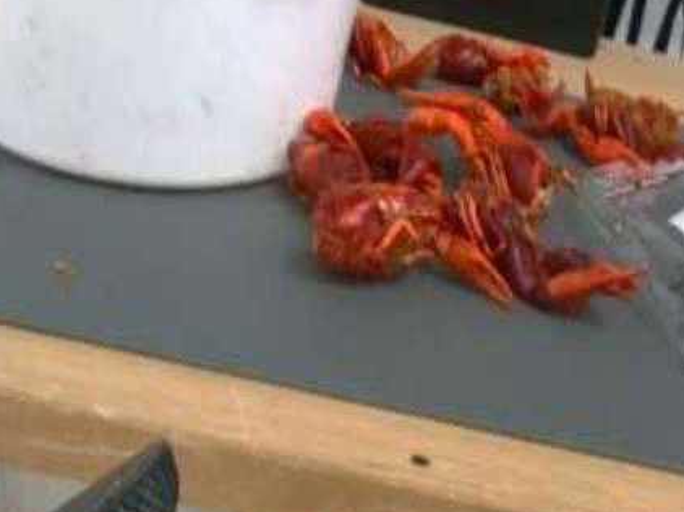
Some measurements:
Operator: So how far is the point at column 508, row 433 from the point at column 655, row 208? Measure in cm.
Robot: 18.2 cm
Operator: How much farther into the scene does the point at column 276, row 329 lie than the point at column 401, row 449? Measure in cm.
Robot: 4.7 cm
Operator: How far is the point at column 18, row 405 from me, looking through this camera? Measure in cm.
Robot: 27.8 cm
